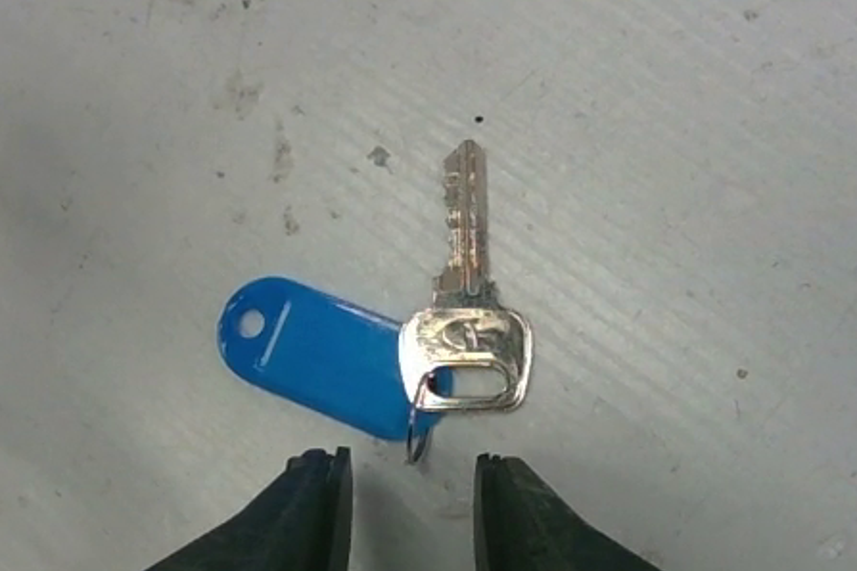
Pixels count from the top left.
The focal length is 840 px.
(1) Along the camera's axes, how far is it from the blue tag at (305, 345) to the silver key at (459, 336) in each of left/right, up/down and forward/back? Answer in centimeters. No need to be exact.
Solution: Right by 3 cm, up by 0 cm, back by 1 cm.
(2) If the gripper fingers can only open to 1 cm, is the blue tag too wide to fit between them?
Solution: Yes.
